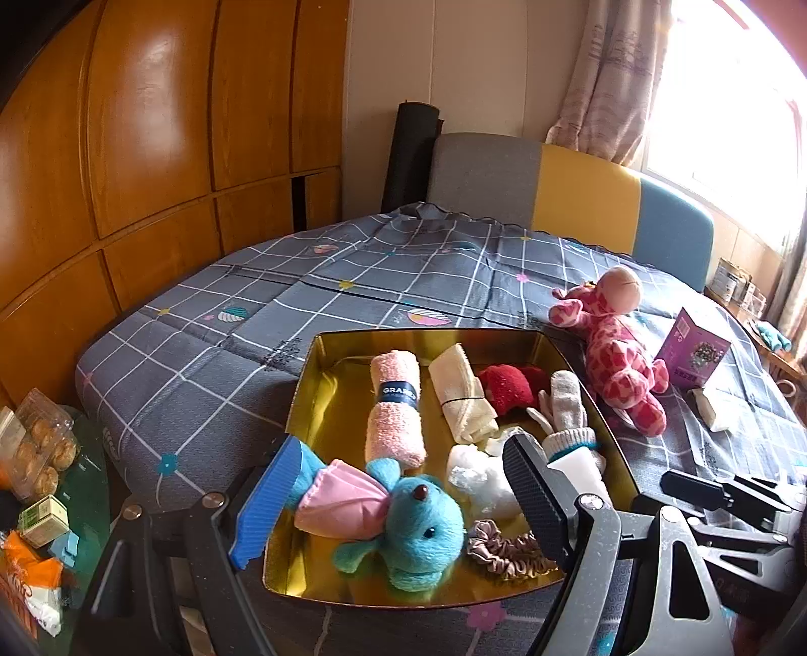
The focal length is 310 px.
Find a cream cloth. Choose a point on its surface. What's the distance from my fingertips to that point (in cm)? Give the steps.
Where the fingertips would meet: pixel (400, 432), depth ≈ 13.1 cm
Cream cloth: pixel (461, 393), depth ≈ 30.2 cm
Forward = object depth - fingertip depth = 30.2 - 13.1 = 17.1 cm
Right of the fingertips ≈ 6.0 cm
Down from the fingertips ≈ 0.7 cm
Distance = √(forward² + right² + down²) = √(17.1² + 6.0² + 0.7²) = 18.1 cm
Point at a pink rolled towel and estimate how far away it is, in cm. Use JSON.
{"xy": [394, 408], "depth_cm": 26.3}
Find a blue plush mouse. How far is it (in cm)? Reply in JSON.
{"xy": [413, 530], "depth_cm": 16.3}
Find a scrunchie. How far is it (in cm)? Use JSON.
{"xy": [504, 550], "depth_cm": 18.4}
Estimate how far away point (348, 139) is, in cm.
119.9
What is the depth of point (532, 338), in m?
0.36
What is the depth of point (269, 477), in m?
0.08
